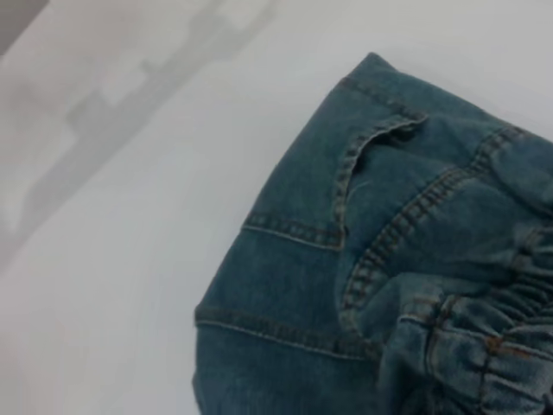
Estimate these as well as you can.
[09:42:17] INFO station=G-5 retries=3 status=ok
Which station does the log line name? G-5
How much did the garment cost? Can't tell from the photo
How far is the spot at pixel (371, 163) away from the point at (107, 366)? Best guess: 21.7 cm.
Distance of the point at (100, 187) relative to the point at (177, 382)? I'd say 19.8 cm.
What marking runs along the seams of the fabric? Lines of stitching
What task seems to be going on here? Probably handling or folding clothing
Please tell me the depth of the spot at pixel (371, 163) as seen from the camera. Looks like 29.3 cm.
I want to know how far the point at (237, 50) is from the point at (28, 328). 27.8 cm or so.
